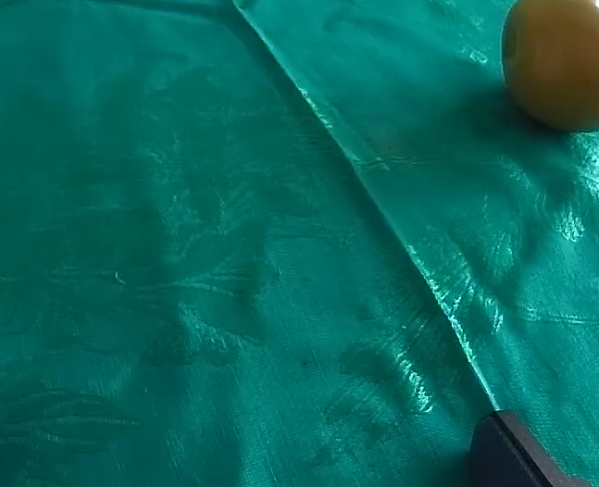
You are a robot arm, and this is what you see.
Input: How much farther away does the spot at (242, 202) sit than the spot at (573, 461)?
Output: 4 cm
Input: When you look at this picture and think about how far things are from the camera, which would you say is nearer, the green tablecloth at (70, 215) or the spot at (540, 420)?
Output: the spot at (540, 420)
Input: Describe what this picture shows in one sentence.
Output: A shiny green cloth with a long raised crease covers a surface, with a rounded yellow-orange object at the upper right and part of a dark gripper at the lower right.
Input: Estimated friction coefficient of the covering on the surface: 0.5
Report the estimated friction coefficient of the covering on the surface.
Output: 0.5
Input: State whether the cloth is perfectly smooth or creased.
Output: The cloth is creased.
Input: Need depth of the spot at (350, 133) from the camera.
Output: 17 cm
